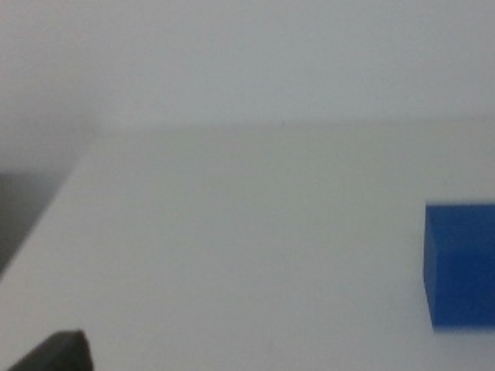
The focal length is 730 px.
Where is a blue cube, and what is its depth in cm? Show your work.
Pixel: (479, 268)
Opposite edges: (482, 203), (482, 328)
Size in pixels = 328 - 203 = 125 px
True size: about 6.8 cm
Depth = focal length * true size / size in pixels = 730 * 6.8 / 125 = 39.7 cm
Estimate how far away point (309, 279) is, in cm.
44.3
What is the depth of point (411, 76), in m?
0.631
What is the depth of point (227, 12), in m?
0.608
